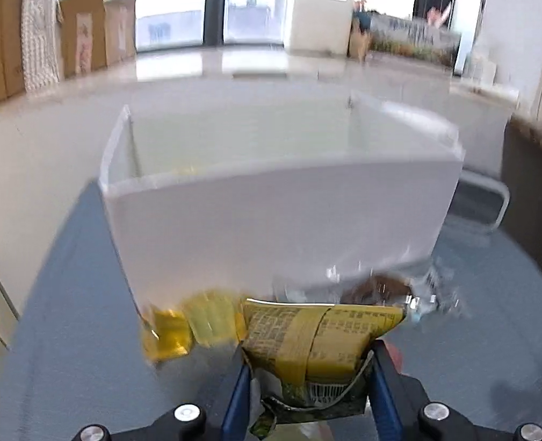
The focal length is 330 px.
I want to know how far the point at (414,45) is from the camera. -> About 76.9 cm.
Measure the yellow packet @ (318,338) to the point at (160,64), straight line. -> Around 68.2 cm, point to point.
Tell which is farther away: the point at (236,306) or the yellow packet @ (318,338). -> The point at (236,306), by depth.
What margin of depth does the point at (160,64) have over the point at (48,390)? -> My estimate is 43.5 cm.
I'm checking: the point at (508,97) further than 110 cm from the camera? Reply YES or NO. -> NO
The point at (529,43) to the point at (236,306), how far? -> approx 88.7 cm
If I'm looking through this camera, how far away is the point at (302,410)? -> 9.9 cm or so.
How distant is the point at (414,45) from the point at (508,97)? -> Approximately 29.7 cm.
